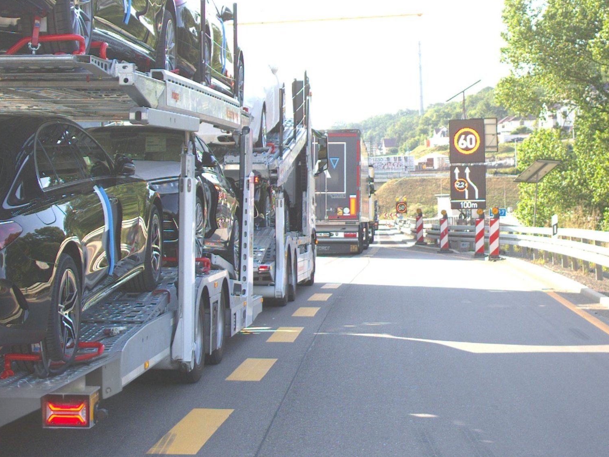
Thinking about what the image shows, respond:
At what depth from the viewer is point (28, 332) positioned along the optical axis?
7029mm

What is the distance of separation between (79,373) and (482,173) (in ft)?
151

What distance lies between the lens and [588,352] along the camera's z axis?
45.4 feet

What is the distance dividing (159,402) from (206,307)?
3.97 ft

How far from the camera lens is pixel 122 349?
8.68 meters

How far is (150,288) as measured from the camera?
34.7 feet

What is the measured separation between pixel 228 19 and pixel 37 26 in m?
7.22

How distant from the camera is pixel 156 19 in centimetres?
1140

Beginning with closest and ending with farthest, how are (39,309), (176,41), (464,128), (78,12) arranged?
(39,309) → (78,12) → (176,41) → (464,128)

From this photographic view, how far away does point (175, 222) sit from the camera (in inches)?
468

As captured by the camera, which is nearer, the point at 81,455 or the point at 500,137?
the point at 81,455

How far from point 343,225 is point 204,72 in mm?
33253

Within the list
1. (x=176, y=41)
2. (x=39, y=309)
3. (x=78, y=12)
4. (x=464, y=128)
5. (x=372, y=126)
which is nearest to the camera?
(x=39, y=309)

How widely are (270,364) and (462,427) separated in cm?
384

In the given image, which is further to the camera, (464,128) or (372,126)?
(464,128)

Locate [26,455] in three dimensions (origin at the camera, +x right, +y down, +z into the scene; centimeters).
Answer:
(-139, 113, 694)

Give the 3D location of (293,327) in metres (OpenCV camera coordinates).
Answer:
(-0.13, 1.18, 16.61)

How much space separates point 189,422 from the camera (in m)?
9.46

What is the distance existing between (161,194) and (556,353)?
4.47 m

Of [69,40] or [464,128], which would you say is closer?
[69,40]

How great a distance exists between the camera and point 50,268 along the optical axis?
7.59m

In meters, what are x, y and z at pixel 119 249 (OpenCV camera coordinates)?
(-1.40, 0.16, 10.50)

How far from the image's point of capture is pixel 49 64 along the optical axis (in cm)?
733
